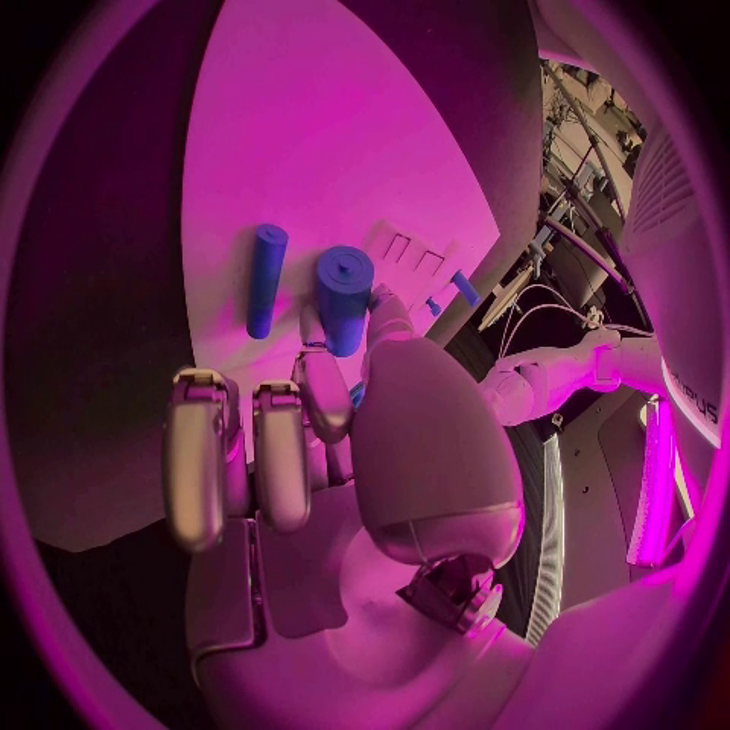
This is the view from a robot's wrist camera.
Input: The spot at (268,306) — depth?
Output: Somewhere near 3.7 in.
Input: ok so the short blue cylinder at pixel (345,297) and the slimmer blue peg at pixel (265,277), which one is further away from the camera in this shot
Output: My answer is the short blue cylinder.
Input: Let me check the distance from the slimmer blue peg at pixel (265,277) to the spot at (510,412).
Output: Looks like 16.8 in.
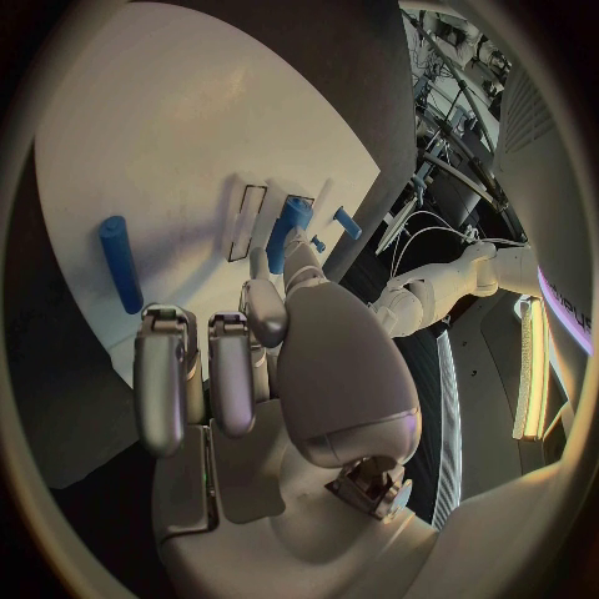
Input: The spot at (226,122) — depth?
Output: Somewhere near 2.6 in.
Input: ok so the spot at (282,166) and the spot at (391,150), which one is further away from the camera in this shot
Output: My answer is the spot at (391,150).
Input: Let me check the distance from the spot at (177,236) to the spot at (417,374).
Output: Looks like 82.9 in.
